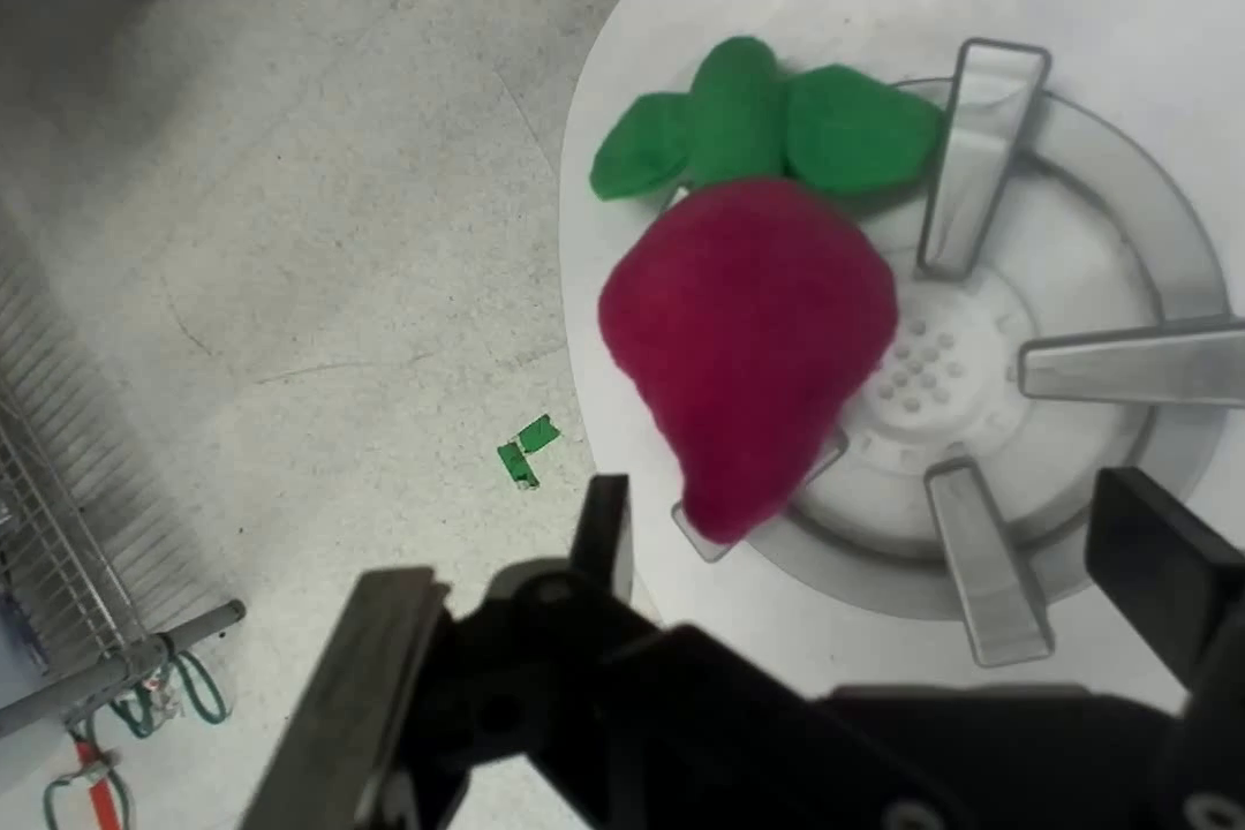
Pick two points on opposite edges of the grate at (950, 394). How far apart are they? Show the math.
True size ≈ 12.6 cm
Endpoints: (788, 573), (1160, 166)
Size in the image = √((1160 − 788)² + (573 − 166)²) = 551 px
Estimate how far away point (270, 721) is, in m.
0.986
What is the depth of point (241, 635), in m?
0.974
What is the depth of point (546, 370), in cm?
76.2
